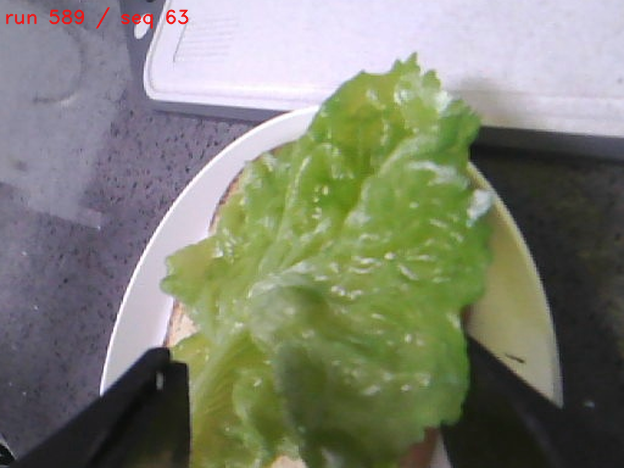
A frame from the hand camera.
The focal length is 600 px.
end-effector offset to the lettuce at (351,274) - right 0.8 centimetres, up 1.7 centimetres and forward 1.4 centimetres
